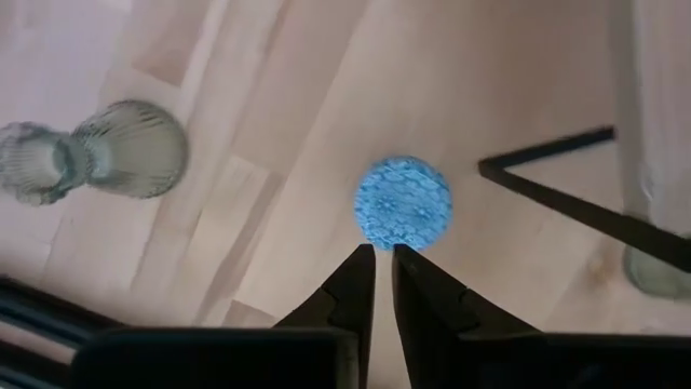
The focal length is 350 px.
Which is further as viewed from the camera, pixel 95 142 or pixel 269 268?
pixel 269 268

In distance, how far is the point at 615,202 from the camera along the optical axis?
0.26 m

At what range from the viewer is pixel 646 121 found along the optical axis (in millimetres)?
108

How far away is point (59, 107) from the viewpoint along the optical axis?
0.799ft

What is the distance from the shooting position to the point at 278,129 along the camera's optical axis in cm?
24.9

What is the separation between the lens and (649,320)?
0.928 ft

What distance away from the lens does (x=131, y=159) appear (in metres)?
0.22

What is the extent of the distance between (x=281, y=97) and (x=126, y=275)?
0.18m

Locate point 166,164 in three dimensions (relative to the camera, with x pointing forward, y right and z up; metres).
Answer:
(0.246, -0.129, 0.024)

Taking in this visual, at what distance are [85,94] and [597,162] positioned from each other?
0.37m

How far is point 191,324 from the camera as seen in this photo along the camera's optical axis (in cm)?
28.0

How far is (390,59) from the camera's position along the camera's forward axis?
9.45 inches

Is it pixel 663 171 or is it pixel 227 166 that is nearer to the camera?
pixel 663 171

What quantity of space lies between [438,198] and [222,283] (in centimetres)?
17.7

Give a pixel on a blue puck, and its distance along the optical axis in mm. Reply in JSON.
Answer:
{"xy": [403, 203], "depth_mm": 221}

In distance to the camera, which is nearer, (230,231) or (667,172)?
(667,172)

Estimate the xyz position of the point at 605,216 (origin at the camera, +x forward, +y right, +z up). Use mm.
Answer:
(130, 96, -7)

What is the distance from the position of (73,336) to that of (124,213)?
101 mm
